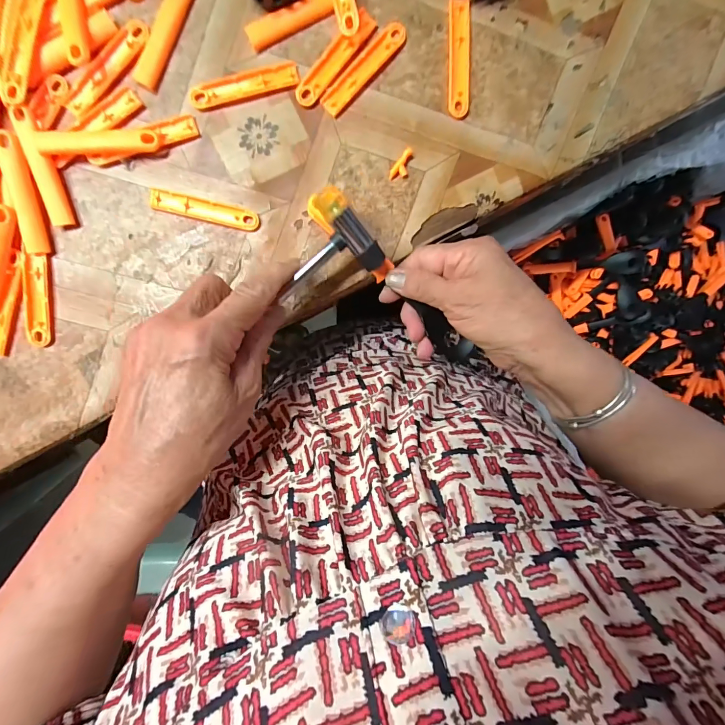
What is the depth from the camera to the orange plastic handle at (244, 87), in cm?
25.3
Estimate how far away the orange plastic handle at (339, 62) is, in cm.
25.4
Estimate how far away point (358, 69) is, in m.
0.26
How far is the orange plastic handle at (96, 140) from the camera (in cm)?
24.7
